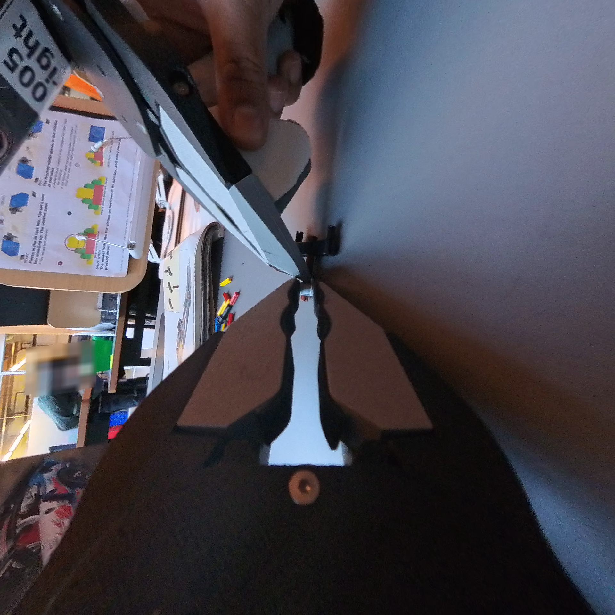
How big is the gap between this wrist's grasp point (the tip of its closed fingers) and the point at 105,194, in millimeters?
487

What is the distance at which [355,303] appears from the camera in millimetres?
132

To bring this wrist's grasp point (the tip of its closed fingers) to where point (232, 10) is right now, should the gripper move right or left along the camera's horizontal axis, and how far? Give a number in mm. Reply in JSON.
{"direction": "left", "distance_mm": 30}

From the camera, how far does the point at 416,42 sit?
117 millimetres

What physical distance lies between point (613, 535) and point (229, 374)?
0.338ft

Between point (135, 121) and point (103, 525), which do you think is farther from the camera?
point (135, 121)

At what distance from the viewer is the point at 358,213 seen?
13.6cm

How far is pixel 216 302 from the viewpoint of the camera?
29.8 centimetres

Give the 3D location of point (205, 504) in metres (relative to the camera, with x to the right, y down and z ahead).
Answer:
(-0.019, 0.036, 0.047)

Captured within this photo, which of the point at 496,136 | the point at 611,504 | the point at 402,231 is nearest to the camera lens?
the point at 611,504

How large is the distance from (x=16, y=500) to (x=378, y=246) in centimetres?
65.4

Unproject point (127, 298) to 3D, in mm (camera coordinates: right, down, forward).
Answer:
(-1060, -56, 1521)

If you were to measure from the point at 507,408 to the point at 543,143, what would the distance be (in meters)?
0.08

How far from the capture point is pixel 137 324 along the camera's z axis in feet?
5.33

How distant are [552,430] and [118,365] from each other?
192.8 cm

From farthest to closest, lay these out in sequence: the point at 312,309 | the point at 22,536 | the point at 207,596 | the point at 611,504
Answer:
the point at 22,536 → the point at 312,309 → the point at 611,504 → the point at 207,596

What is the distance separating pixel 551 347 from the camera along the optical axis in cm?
7.3

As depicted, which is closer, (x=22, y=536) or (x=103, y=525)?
(x=103, y=525)

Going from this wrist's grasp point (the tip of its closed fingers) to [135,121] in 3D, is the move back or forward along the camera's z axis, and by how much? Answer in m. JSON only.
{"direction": "back", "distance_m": 0.022}

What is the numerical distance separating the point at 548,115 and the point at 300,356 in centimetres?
14.6

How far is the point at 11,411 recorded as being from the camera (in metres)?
4.53

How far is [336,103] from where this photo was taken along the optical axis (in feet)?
0.52

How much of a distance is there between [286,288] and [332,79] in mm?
145

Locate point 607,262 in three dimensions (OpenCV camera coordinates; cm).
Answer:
(7.7, -1.2, 6.6)

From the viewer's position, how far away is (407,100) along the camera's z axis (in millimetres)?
118

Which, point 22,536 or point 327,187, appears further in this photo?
point 22,536

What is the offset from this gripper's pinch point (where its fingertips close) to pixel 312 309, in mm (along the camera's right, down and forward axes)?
(3, 16, 7)
